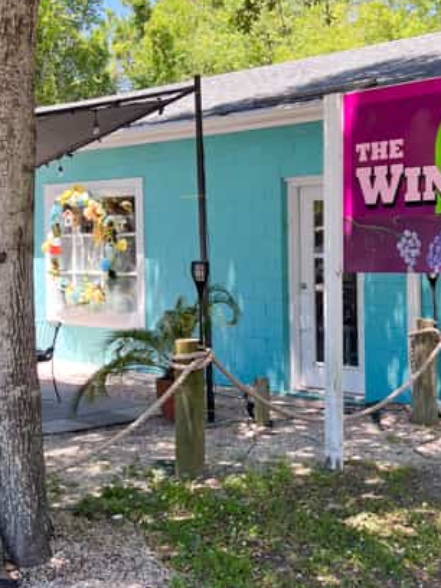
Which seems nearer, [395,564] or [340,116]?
[395,564]

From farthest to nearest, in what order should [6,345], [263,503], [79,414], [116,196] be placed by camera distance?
[116,196] > [79,414] > [263,503] > [6,345]

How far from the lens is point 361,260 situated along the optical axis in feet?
22.0

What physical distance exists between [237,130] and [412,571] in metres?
6.00

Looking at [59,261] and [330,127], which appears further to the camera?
[59,261]

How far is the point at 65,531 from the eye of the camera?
528 cm

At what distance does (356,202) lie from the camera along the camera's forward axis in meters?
6.76

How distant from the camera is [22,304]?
15.5 feet

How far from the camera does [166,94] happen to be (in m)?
8.43

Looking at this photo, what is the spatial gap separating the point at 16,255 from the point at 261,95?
580 centimetres

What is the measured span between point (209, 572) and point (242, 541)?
0.53 meters

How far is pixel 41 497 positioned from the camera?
479 cm

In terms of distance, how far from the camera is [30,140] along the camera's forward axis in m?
4.72

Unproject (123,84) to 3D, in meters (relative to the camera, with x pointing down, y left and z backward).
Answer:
(-6.69, 3.10, -29.26)

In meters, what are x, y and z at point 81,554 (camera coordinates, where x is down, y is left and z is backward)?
(1.37, 0.73, -4.92)

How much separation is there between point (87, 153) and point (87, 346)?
2.51 m

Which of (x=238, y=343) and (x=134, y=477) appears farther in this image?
(x=238, y=343)

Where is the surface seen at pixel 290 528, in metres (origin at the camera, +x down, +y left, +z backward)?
(1.38, -0.41, -5.53)

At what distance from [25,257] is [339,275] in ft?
9.43

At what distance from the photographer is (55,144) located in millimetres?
9571

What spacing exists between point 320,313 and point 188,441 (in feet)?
10.9

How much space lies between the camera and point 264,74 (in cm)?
1239

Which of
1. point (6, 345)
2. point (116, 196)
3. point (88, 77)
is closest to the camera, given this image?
point (6, 345)
